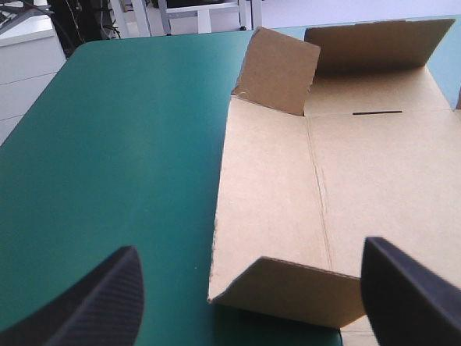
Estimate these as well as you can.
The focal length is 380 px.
Is the box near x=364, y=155 further left than the gripper is?
no

How far should I advance the hand so its fingertips are level with the box? No need to be exact. Say it as you would aloud.
thirty centimetres

